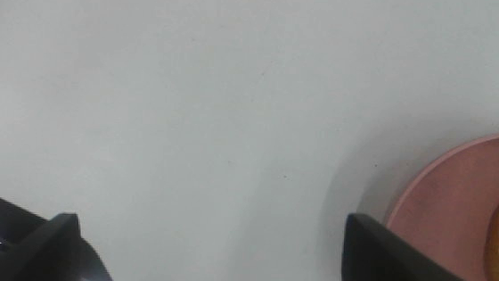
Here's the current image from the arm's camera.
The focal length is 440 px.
How far are the tips of the gripper jaws from the pink plate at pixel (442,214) (m)? Tell me briefly.
0.250 m, roughly.
